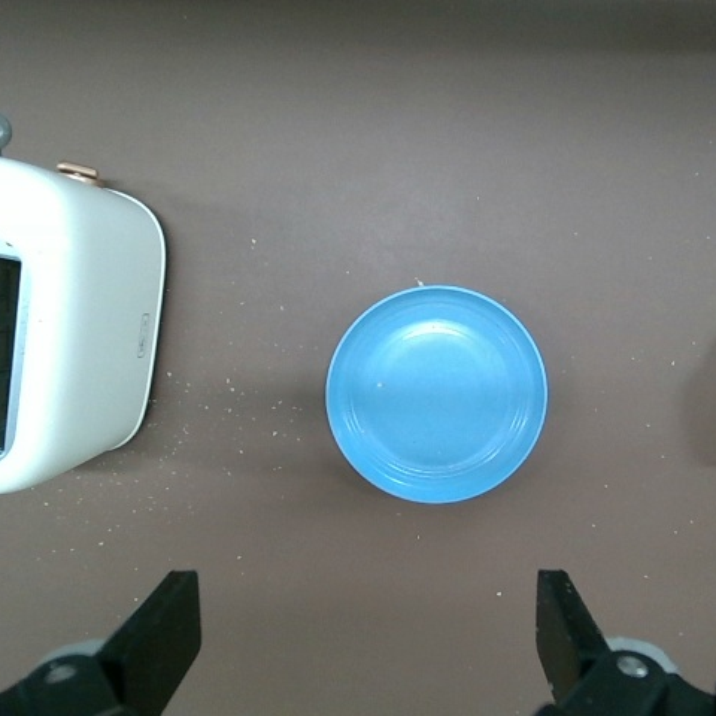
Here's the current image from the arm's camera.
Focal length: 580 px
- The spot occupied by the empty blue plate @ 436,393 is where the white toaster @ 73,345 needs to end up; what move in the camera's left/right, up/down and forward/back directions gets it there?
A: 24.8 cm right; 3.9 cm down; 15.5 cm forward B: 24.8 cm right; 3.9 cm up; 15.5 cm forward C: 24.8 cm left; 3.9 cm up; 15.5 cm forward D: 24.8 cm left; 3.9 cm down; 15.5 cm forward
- A
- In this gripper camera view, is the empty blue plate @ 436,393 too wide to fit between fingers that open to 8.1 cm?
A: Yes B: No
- A
